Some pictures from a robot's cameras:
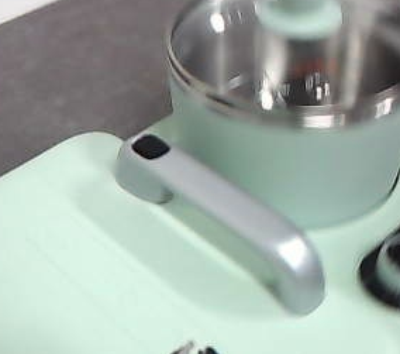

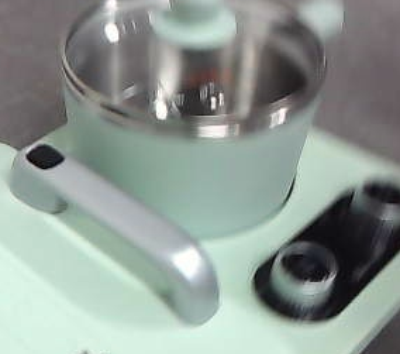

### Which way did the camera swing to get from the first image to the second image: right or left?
right

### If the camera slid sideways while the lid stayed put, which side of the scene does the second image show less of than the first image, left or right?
left

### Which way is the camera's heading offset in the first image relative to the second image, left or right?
left

